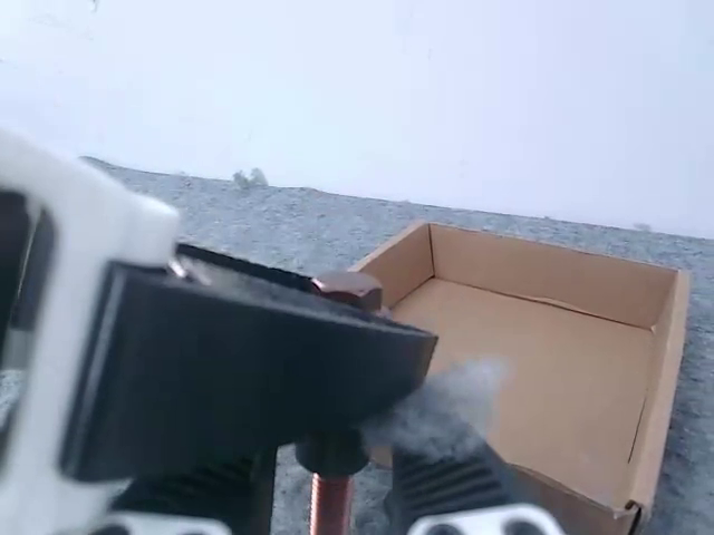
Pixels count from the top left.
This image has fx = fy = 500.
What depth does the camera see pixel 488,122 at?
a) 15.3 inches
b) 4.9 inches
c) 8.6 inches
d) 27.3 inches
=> a
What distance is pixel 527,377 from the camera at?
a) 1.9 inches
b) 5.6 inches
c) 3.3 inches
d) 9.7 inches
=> d
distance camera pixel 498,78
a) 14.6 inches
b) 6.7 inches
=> a
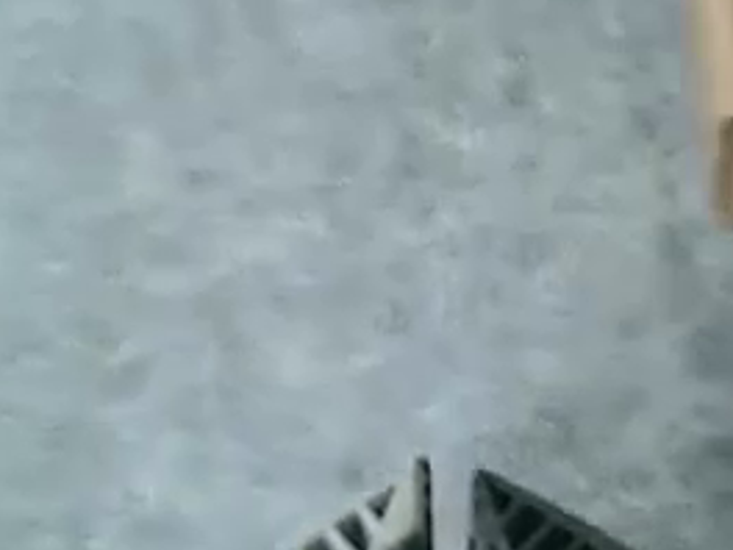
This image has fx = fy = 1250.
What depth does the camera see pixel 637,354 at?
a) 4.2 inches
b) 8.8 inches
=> b
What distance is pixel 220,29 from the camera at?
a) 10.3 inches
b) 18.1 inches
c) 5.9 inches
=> a
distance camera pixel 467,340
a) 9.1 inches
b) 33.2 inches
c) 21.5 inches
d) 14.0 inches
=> a
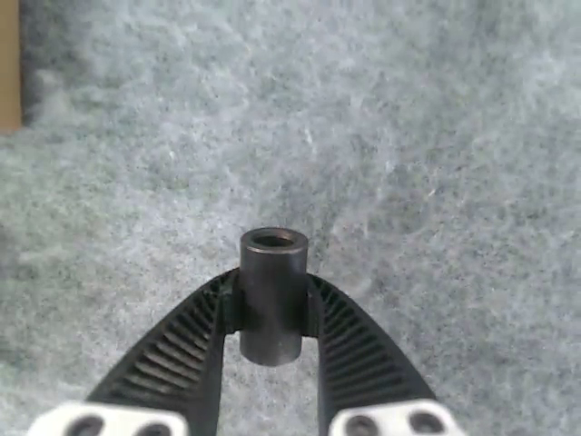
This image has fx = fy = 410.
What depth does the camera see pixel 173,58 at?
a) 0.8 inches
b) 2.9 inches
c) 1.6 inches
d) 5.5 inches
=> d
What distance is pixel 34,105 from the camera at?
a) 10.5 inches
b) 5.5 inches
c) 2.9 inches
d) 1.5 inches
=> b
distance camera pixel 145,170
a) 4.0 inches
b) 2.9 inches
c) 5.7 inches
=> c
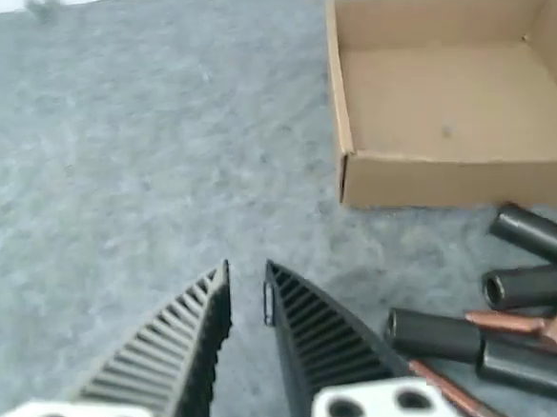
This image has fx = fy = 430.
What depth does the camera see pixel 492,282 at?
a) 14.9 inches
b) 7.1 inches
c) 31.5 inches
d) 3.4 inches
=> b
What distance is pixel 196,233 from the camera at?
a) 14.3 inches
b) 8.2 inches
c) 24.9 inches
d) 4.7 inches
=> b
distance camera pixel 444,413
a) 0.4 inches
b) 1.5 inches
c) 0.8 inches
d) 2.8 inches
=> d
